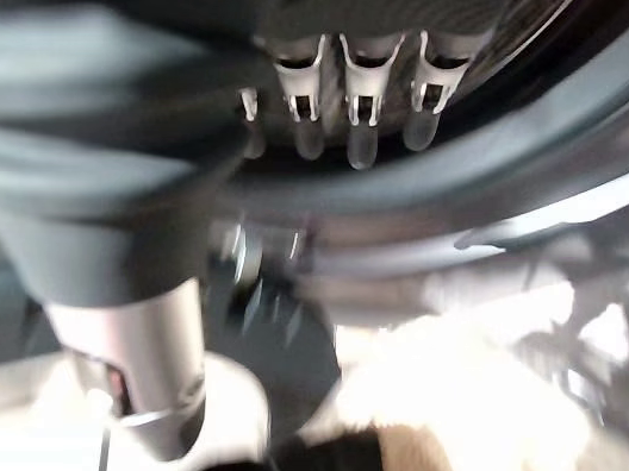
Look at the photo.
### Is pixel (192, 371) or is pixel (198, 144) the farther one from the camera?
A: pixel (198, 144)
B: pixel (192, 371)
B

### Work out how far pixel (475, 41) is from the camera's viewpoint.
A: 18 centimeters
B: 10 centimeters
B

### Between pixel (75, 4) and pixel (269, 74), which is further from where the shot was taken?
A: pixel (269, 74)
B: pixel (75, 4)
A

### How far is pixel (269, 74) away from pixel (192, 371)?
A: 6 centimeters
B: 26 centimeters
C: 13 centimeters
A

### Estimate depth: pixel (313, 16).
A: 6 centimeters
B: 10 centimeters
A

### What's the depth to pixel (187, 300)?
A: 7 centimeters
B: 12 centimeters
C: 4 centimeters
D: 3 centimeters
A

